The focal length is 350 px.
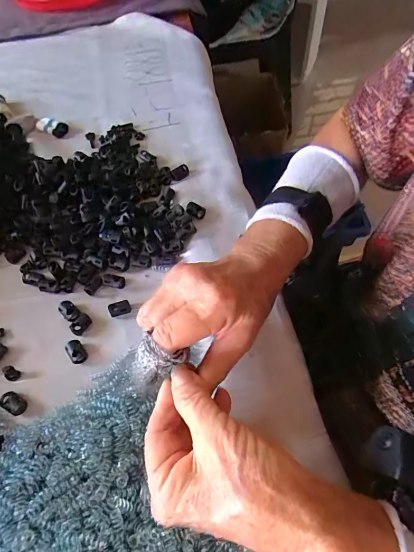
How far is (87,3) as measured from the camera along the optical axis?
536mm

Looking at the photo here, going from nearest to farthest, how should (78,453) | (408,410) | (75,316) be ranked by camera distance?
(78,453) < (408,410) < (75,316)

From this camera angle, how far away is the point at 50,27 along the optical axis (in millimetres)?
545

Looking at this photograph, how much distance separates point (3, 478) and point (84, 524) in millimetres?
65

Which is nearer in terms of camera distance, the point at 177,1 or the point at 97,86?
the point at 97,86

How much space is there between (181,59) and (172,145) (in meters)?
0.162

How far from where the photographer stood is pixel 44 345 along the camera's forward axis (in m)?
0.314

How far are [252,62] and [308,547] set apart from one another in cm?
96.2

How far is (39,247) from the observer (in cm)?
36.7

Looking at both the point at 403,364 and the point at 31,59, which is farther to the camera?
the point at 31,59

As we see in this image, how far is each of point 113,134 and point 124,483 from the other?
37.6 centimetres

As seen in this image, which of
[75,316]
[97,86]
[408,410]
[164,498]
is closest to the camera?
[164,498]

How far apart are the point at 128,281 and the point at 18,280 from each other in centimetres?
11.3

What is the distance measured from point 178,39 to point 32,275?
1.290 feet

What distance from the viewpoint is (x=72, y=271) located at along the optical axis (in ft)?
1.140

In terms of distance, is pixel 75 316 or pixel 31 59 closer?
pixel 75 316

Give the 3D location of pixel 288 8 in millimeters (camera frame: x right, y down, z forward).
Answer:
(168, -556, 754)

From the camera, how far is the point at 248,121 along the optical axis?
1071 mm

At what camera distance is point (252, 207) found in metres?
0.377

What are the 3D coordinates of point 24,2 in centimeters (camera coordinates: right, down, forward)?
(-29.0, -43.2, 56.1)

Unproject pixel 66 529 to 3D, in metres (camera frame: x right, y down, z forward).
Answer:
(-0.090, 0.162, 0.215)

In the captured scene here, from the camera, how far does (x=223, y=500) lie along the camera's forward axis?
6.75 inches

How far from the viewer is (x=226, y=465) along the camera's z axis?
0.175 meters
